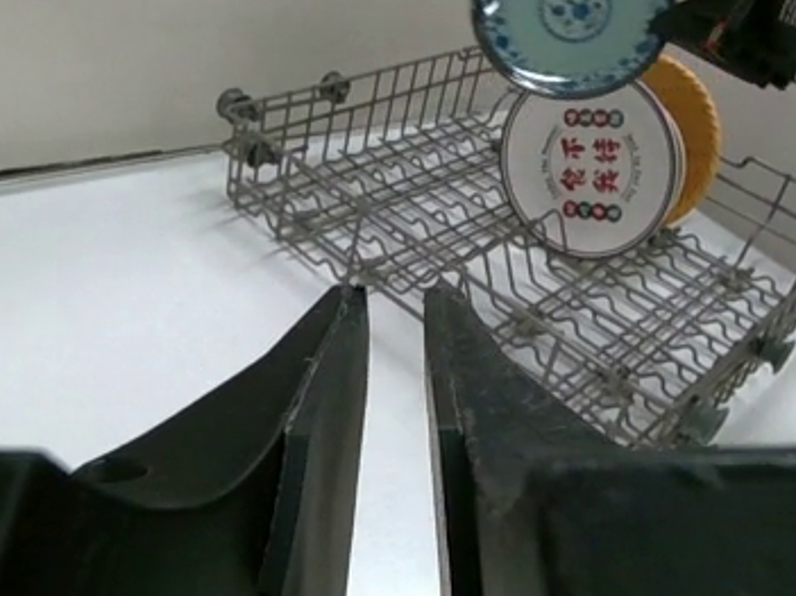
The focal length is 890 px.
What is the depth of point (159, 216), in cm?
75.1
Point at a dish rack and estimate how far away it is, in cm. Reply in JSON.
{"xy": [370, 168], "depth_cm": 88.5}
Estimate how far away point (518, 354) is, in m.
0.69
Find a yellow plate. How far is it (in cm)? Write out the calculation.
Location: (699, 116)
Opposite edges: (674, 60), (698, 205)
Size in the image = √((698 − 674)² + (205 − 60)²) = 147 px
Real size ≈ 13.8 cm
Depth = focal length × real size ÷ size in the image = 890 × 13.8 ÷ 147 = 83.6 cm
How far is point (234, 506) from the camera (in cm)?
5.9
